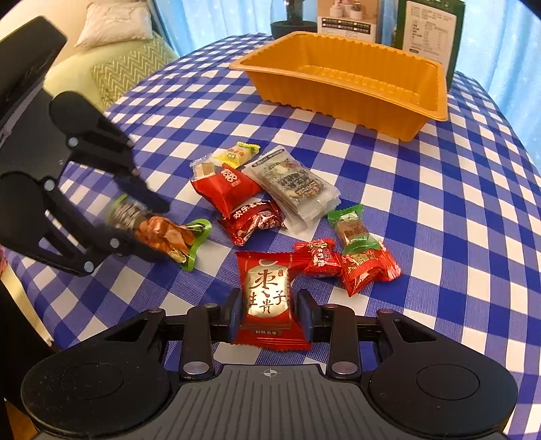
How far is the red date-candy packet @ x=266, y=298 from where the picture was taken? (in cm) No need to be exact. Approx. 13cm.
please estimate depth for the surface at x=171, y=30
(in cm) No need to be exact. Approx. 102cm.
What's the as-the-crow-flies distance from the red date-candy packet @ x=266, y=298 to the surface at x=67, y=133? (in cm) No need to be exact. Approx. 18cm.
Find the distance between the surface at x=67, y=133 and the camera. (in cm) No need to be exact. Approx. 13cm.
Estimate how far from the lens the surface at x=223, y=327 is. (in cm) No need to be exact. Approx. 9cm.
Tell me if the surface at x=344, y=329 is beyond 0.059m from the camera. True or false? True.
